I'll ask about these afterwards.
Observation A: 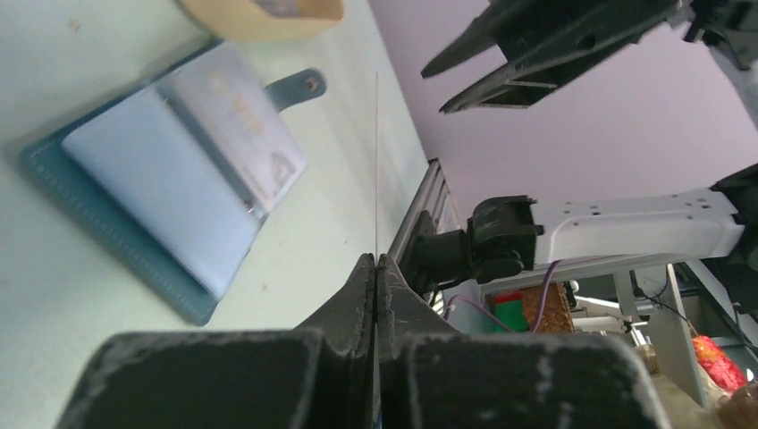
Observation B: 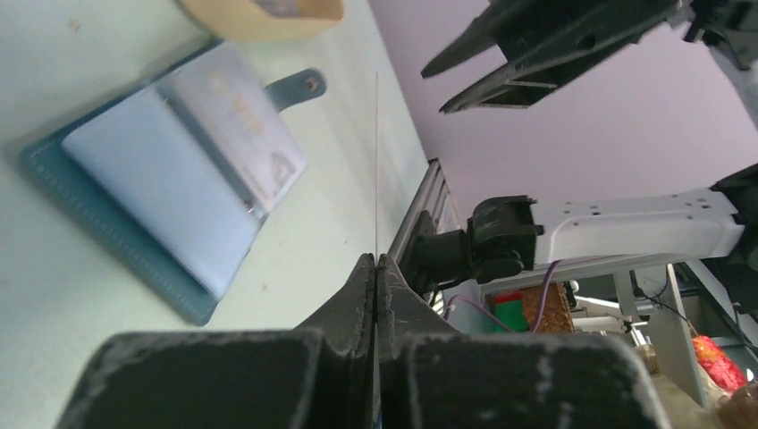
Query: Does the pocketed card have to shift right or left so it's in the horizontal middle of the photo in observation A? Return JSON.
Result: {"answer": "right"}
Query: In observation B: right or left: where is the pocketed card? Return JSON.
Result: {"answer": "left"}
